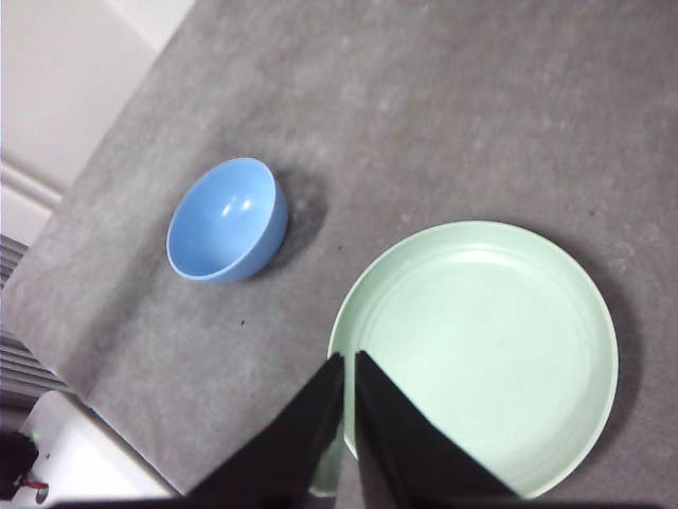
Of the blue bowl seen at x=229, y=222 and the green plate seen at x=477, y=313, the one sitting further away is the blue bowl.
From the image, the width of the blue bowl seen at x=229, y=222 is estimated at 133 mm.
